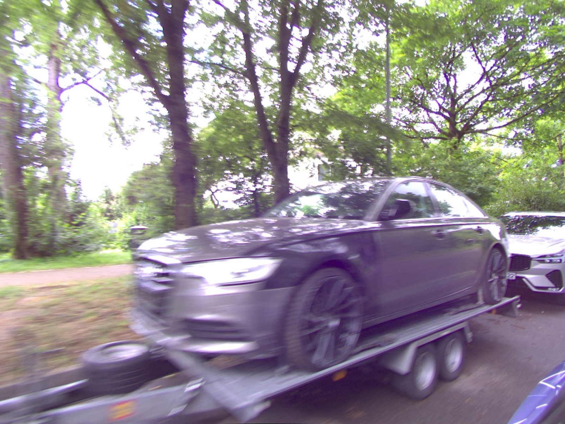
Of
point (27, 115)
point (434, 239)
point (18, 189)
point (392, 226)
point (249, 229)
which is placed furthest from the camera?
point (27, 115)

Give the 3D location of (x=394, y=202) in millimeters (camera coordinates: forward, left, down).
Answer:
(2891, -914, -73)

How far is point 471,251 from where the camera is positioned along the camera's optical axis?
370 centimetres

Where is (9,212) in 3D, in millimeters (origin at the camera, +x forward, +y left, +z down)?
(9232, 7398, 19)

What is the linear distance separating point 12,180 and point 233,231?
1070cm

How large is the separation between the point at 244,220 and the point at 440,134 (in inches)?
571

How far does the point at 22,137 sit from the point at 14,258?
11.3 feet

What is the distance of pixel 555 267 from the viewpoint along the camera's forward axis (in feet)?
19.6

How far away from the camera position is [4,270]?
815 cm

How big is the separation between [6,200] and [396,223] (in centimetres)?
1125

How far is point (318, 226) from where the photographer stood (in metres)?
2.51

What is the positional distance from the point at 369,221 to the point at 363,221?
0.06 metres

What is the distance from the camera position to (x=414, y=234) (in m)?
3.05

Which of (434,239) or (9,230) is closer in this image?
(434,239)

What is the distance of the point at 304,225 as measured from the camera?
248 cm

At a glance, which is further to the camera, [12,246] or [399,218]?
[12,246]

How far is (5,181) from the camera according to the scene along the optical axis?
32.3 feet

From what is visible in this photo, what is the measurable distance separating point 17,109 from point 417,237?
37.5 ft

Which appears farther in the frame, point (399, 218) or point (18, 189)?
point (18, 189)

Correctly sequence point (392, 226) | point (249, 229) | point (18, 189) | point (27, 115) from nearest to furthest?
point (249, 229) → point (392, 226) → point (18, 189) → point (27, 115)

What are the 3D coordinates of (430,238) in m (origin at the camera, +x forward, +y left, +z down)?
(3.13, -1.30, 0.22)

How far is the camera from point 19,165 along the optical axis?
9892mm

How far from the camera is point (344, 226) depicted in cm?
261
